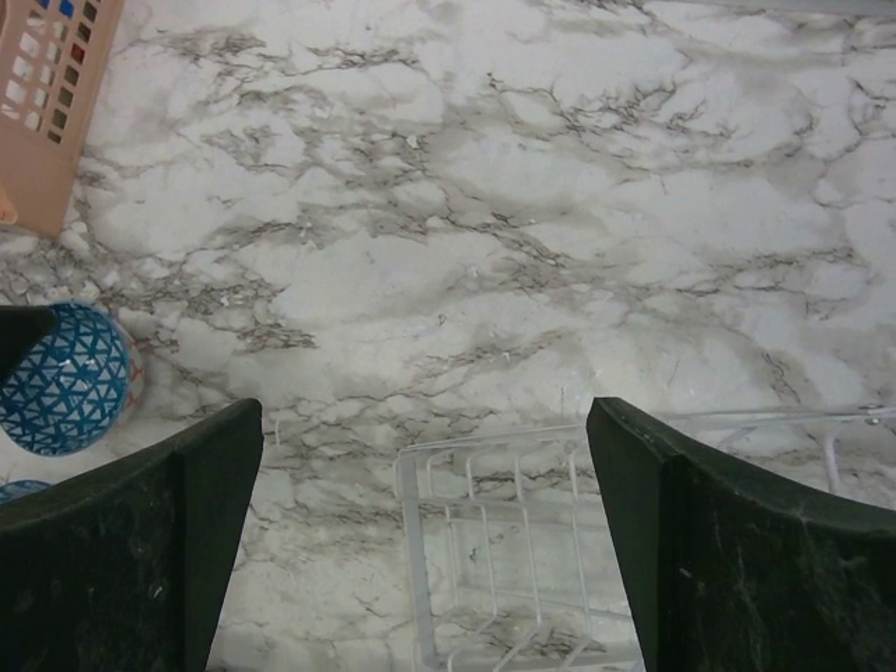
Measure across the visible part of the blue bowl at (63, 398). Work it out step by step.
Actual span ≈ 11.1 cm
Edges: (29, 450), (111, 318)
Span in pixels = √((111 - 29)² + (450 - 318)²) = 155 px
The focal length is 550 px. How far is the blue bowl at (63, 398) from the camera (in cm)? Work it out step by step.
Distance from the camera = focal length × actual span / span in pixels = 550 × 11.1 / 155 = 39.4 cm
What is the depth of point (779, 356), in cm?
39.0
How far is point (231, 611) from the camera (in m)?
0.425
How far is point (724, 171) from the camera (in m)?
0.413
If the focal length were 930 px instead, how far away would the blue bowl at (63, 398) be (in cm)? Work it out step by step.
Distance from the camera = focal length × actual span / span in pixels = 930 × 11.1 / 155 = 66.6 cm
